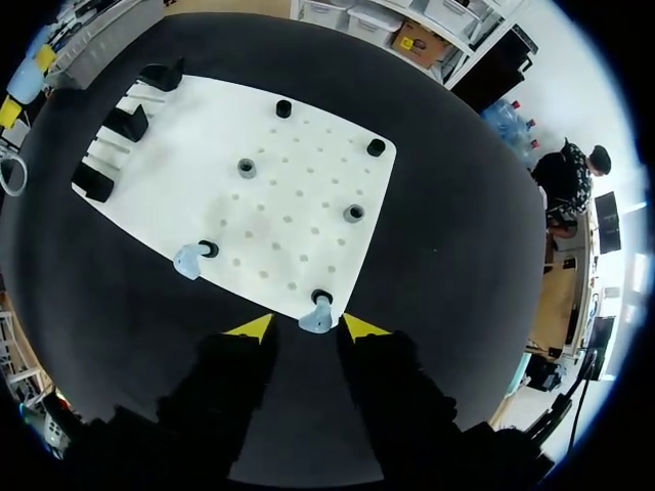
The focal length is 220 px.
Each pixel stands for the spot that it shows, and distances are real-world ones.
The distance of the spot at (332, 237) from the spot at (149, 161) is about 0.161 m.
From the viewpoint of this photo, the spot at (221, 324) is 0.134 m away.
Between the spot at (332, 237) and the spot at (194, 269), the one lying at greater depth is the spot at (332, 237).
